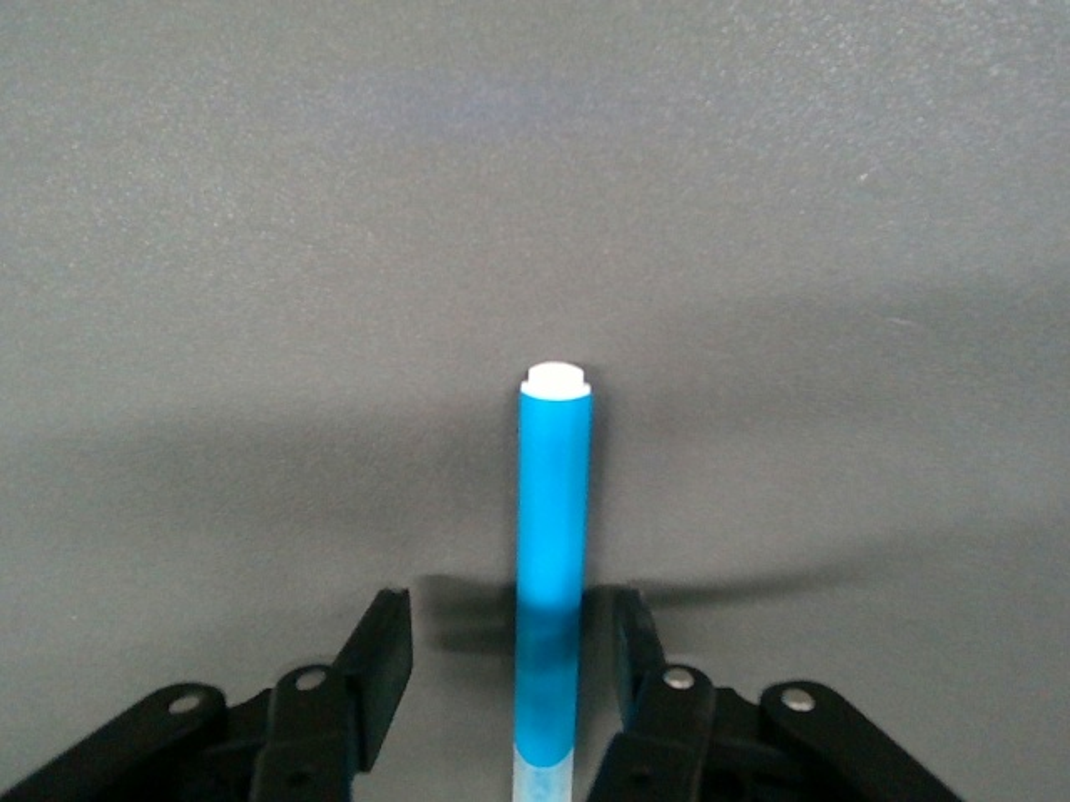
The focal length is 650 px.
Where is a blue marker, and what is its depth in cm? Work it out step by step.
Location: (552, 552)
Edges: (517, 580), (583, 582)
Size in pixels = √((583 − 517)² + (582 − 580)²) = 66 px
Real size ≈ 1.5 cm
Depth = focal length × real size ÷ size in pixels = 650 × 1.5 ÷ 66 = 14.8 cm
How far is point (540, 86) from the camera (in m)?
0.134
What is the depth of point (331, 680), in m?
0.117
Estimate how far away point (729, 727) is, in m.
0.108
